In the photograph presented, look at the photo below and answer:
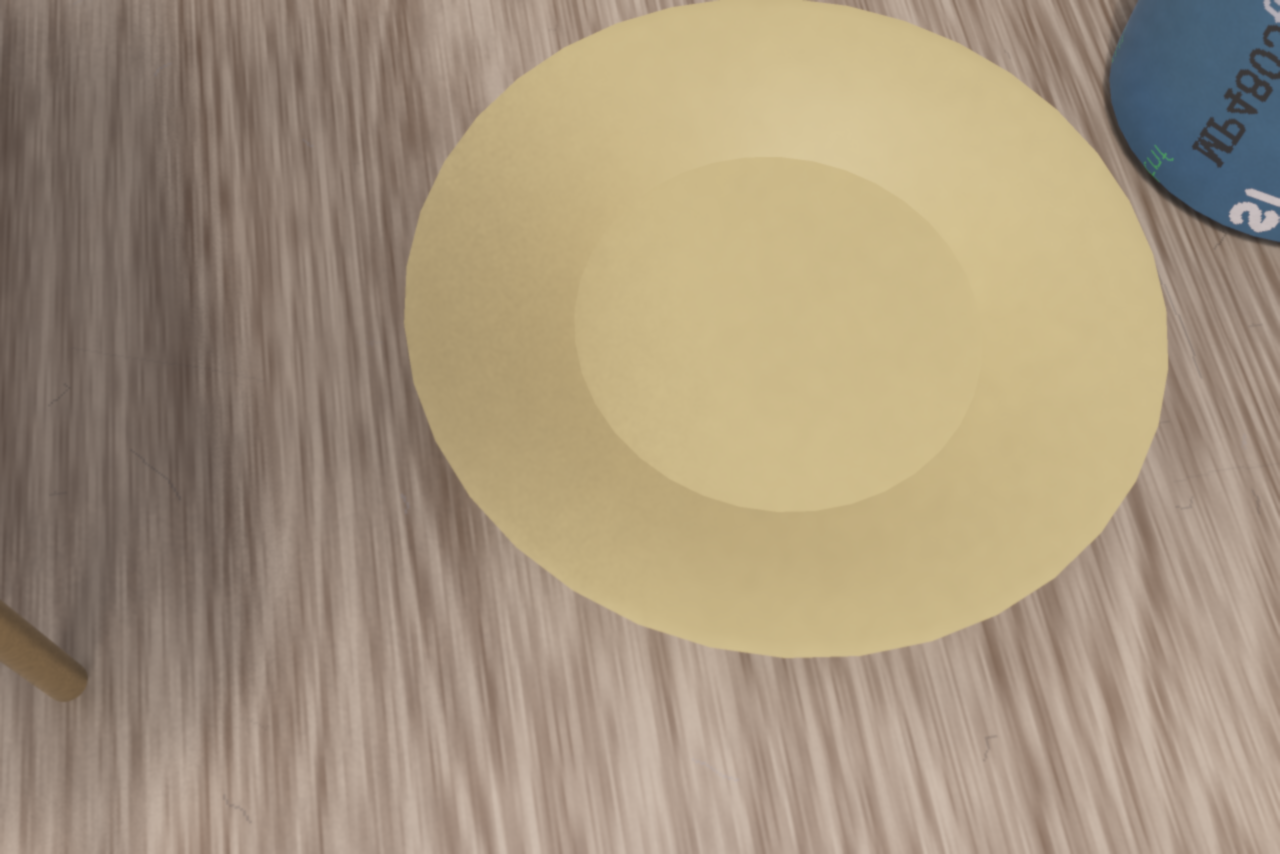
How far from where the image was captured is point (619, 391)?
0.28 m

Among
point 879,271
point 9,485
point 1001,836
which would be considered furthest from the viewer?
point 879,271

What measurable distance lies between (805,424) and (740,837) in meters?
0.08

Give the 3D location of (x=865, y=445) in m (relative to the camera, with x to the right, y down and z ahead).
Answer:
(0.046, 0.004, 0.279)

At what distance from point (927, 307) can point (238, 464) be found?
14.9 cm

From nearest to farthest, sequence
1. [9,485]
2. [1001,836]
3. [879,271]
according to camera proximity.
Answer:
1. [1001,836]
2. [9,485]
3. [879,271]

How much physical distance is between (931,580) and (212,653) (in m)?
0.14

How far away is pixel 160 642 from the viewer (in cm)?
26.1

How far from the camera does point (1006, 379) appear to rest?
0.28 m

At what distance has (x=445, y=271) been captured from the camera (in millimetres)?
280

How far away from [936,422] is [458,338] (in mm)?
100

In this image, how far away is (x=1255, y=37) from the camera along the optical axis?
26.4cm

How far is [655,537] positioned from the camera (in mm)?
261

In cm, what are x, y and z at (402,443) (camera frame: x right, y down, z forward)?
(-4.9, 0.3, 28.1)

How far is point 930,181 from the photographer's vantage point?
305 millimetres

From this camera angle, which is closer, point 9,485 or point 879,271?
point 9,485

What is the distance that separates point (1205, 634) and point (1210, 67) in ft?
0.38

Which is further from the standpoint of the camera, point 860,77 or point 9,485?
point 860,77

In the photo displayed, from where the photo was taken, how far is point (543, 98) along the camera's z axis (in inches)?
11.81

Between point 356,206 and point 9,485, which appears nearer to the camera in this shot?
point 9,485

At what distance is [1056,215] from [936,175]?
0.03 m

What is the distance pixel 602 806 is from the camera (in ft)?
0.82

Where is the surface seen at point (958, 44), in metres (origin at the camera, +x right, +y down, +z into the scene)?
(0.072, -0.086, 0.308)
